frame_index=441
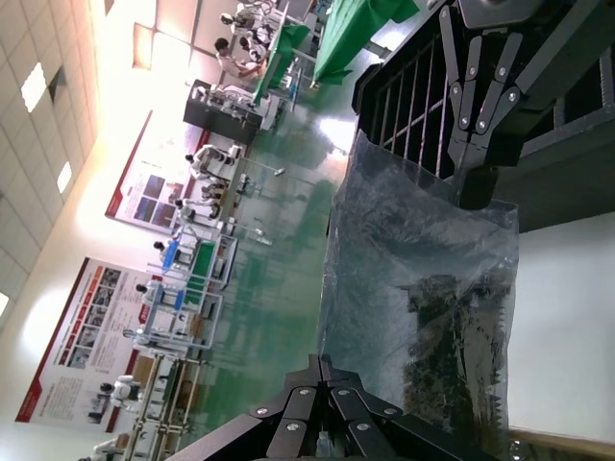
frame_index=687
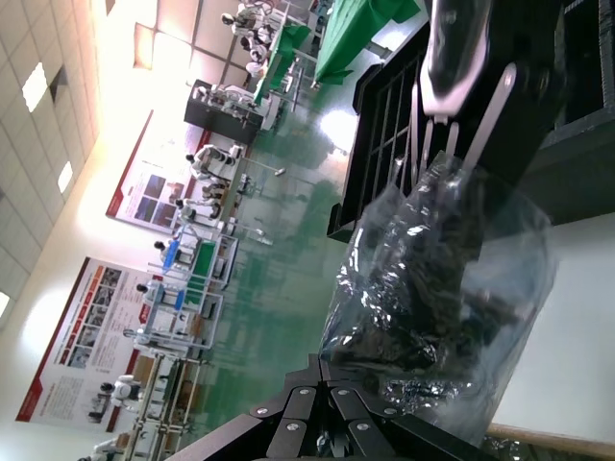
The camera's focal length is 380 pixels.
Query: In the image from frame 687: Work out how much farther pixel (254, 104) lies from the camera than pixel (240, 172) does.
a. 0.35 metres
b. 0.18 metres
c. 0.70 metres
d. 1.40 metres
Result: d.
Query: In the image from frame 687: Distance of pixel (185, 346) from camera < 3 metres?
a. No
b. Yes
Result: a.
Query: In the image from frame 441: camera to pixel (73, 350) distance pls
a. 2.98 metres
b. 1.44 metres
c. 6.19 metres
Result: c.
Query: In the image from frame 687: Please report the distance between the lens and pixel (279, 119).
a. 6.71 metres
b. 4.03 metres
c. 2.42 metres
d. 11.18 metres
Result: a.
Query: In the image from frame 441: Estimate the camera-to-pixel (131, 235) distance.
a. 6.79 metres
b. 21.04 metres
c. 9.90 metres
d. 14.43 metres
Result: a.
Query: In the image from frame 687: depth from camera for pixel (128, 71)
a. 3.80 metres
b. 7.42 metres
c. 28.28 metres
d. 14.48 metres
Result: b.
